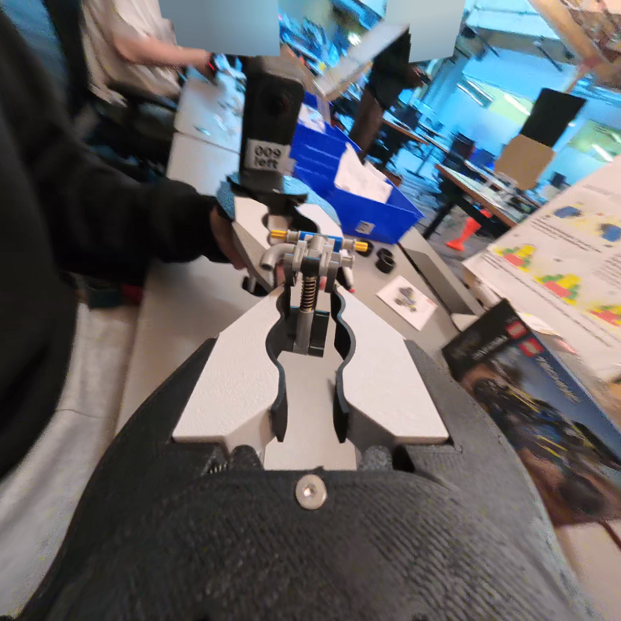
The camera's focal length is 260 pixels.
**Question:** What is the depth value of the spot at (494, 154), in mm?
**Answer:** 4840 mm

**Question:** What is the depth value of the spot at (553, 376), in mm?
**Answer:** 314 mm

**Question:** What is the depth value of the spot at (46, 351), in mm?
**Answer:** 234 mm

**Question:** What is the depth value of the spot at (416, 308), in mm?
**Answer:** 547 mm

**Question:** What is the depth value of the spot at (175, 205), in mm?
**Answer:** 289 mm

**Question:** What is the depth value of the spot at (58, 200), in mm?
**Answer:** 280 mm

